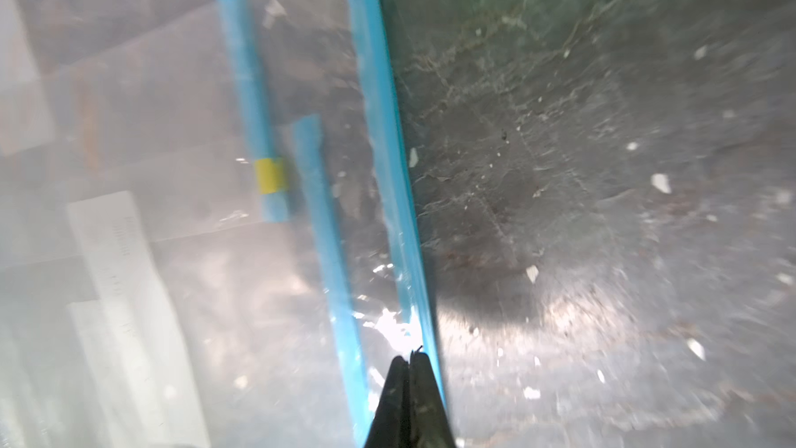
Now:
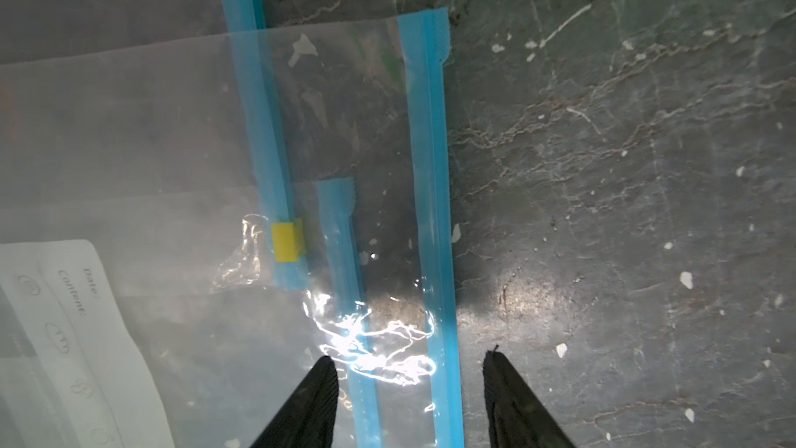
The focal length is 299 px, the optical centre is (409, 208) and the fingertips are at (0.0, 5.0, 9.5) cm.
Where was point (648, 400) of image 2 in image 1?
[641, 330]
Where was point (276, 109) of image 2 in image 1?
[257, 65]
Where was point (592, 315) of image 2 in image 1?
[560, 231]
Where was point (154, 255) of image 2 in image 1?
[176, 202]
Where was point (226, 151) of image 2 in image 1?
[224, 108]
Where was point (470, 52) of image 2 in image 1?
out of view
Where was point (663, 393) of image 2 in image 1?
[658, 321]
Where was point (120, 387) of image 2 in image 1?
[155, 326]
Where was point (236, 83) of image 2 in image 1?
[225, 48]
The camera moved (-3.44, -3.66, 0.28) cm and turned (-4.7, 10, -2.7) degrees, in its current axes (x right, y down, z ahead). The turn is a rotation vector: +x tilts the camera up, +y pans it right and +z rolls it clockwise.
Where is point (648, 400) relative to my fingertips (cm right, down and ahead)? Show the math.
Match in image 1: (641, 330)
Lens distortion: small
Corrected for the turn = (641, 330) rotated by (4.7, -10, 2.7) degrees = (557, 299)
Parallax in y = 299 − 400 = -101 px
Pixels from centre = 299 − 208 = 91 px
Depth = (focal length × move down − pixels from centre × move ahead) ÷ parallax = (299 × (-3.66) − 91 × 0.28) ÷ (-101) = (-1094.34 − 25.48) ÷ (-101) = -1119.82 ÷ (-101) = 11.1 cm
Right of the camera ≈ 8.9 cm
Down from the camera ≈ 6.7 cm
Offset = (right, down, depth) − fingertips = (8.9, 6.7, 11.1) − (0.0, 5.0, 9.5) = (8.9, 1.7, 1.6) cm
Between the fingers? no
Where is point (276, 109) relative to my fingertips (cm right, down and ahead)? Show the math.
Match in image 1: (257, 65)
Lens distortion: small
Corrected for the turn = (257, 65) rotated by (4.7, -10, 2.7) degrees = (183, 5)
Parallax in y = 5 − 109 = -104 px
Pixels from centre = 5 − 208 = -203 px
Depth = (focal length × move down − pixels from centre × move ahead) ÷ parallax = (299 × (-3.66) − (-203) × 0.28) ÷ (-104) = (-1094.34 − (-56.84)) ÷ (-104) = -1037.5 ÷ (-104) = 10.0 cm
Right of the camera ≈ -4.4 cm
Down from the camera ≈ -3.1 cm
Offset = (right, down, depth) − fingertips = (-4.4, -3.1, 10.0) − (0.0, 5.0, 9.5) = (-4.4, -8.1, 0.5) cm
Between the fingers? no
